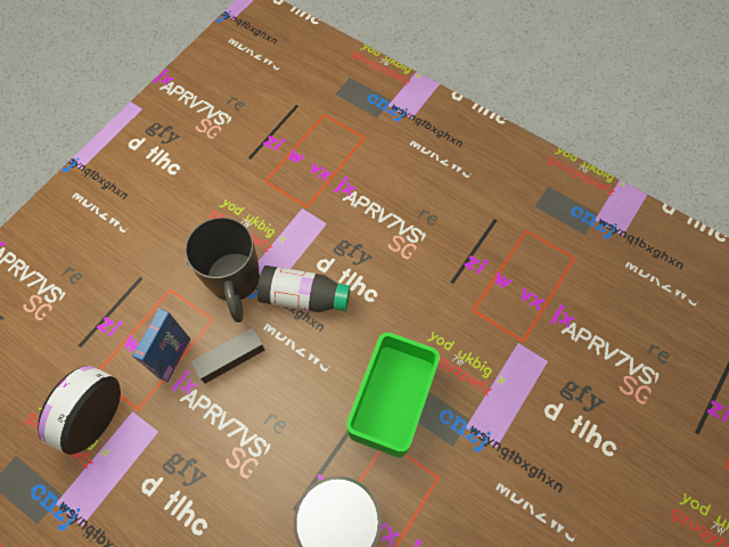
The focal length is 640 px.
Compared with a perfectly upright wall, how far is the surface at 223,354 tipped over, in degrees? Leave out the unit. 90
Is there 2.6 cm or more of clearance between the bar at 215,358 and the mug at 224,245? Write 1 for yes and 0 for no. 0
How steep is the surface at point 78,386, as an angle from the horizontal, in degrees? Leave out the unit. 24
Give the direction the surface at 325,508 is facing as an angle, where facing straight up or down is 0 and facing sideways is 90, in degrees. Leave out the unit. 0
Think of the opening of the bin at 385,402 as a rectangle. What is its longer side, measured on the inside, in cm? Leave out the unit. 10.5
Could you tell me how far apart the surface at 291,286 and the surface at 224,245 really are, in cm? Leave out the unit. 10.3
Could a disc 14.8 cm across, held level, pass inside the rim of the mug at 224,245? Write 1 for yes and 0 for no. 0
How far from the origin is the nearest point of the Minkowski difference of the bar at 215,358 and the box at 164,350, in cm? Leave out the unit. 2.1
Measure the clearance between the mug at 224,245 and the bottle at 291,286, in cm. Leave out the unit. 0.6
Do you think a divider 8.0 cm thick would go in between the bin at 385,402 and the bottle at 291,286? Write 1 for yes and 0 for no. 0
